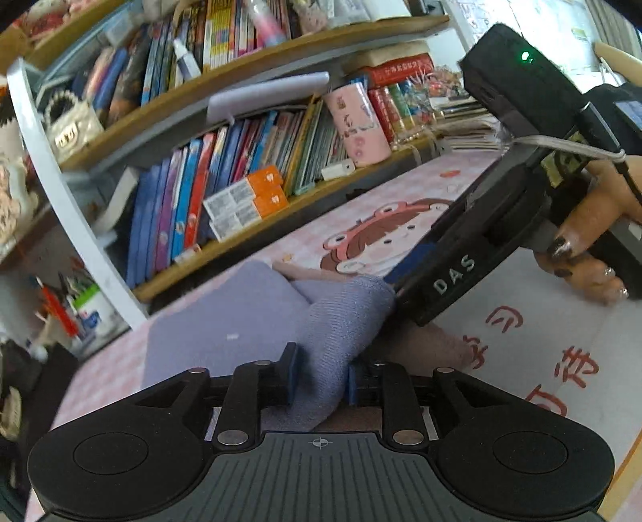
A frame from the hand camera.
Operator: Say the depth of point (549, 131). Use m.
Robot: 0.088 m
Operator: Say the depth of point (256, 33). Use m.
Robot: 0.457 m
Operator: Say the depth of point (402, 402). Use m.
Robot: 0.075 m
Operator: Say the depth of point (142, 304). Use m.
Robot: 0.495 m
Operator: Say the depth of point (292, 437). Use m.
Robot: 0.061 m
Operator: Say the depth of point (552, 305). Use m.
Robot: 0.163 m
